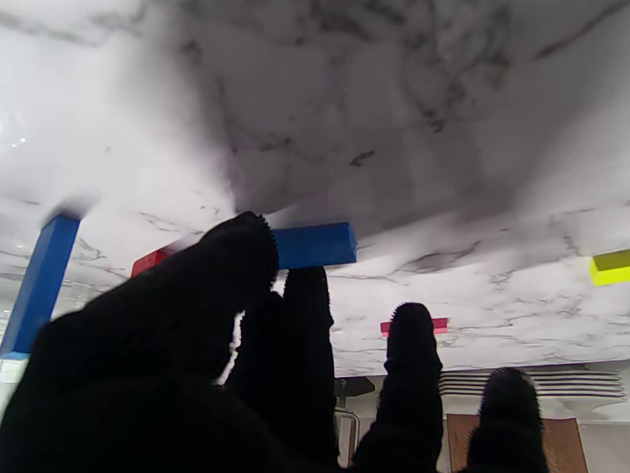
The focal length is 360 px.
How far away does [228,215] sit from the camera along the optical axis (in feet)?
0.37

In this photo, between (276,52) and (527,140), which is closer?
(276,52)

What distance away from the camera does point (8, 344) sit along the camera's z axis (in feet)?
0.31

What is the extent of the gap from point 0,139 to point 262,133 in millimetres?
61

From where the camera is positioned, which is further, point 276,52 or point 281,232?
point 281,232

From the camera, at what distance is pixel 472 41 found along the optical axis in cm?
6.1

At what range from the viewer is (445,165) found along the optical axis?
0.09 metres

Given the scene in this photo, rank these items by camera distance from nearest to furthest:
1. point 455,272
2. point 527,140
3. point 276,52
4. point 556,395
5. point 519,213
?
point 276,52
point 527,140
point 519,213
point 455,272
point 556,395

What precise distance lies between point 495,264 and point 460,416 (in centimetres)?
47.9

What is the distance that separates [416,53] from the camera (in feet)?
0.21

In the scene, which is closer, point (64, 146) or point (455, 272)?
point (64, 146)

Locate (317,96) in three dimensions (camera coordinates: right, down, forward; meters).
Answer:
(0.000, -0.027, 0.072)

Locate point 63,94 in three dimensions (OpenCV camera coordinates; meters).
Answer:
(-0.049, -0.028, 0.069)

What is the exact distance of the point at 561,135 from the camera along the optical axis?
82mm

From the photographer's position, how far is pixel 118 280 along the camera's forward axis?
16.5 cm

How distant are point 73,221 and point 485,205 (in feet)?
0.42

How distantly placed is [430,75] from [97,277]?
6.36 inches

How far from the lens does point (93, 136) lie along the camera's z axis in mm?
80

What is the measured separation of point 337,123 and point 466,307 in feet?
0.58

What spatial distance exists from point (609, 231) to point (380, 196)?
0.278 feet

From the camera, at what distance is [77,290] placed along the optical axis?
0.579ft

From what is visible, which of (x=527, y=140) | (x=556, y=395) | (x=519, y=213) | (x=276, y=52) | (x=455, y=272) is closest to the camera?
(x=276, y=52)

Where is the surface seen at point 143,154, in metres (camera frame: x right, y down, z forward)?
(-0.041, -0.020, 0.086)
